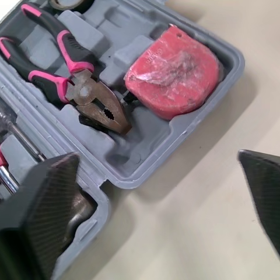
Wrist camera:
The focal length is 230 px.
<question>Find the real distance, not the image one, between the tape measure @ 172,75 and the surface at 226,199. Measure in metres.</question>
<answer>0.083m</answer>
<question>what is distance of the surface at 247,157 to the camera
Measure in metres.</question>
<answer>0.091m</answer>
<question>Is the surface at 224,38 nearer to the camera than the surface at 226,199, or the other way round?</question>
<answer>the surface at 226,199</answer>
